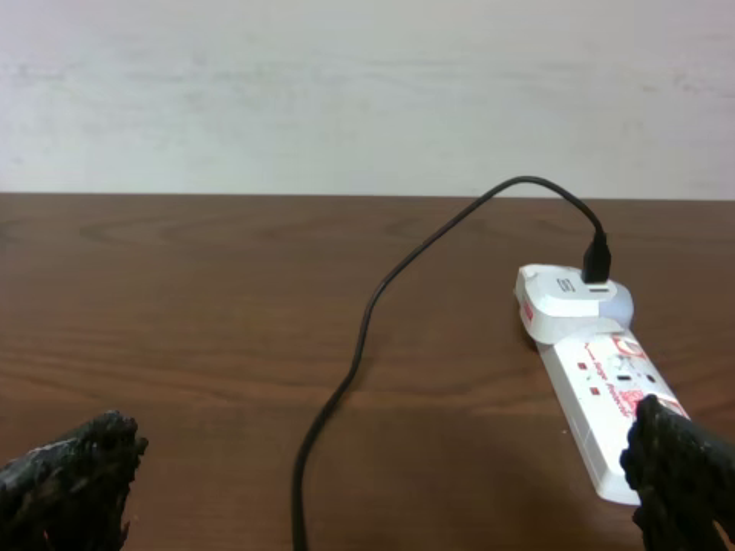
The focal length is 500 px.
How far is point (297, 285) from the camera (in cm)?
44.5
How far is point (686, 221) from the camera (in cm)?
54.0
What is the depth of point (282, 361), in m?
0.359
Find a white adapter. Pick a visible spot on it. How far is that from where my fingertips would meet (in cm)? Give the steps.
Where the fingertips would meet: at (368, 455), depth ≈ 9.5 cm
White adapter: at (576, 314), depth ≈ 31.2 cm
Forward = object depth - fingertip depth = 31.2 - 9.5 = 21.7 cm
Right of the fingertips ≈ 13.1 cm
Down from the fingertips ≈ -0.9 cm
Straight-line distance = √(forward² + right² + down²) = √(21.7² + 13.1² + (-0.9)²) = 25.4 cm
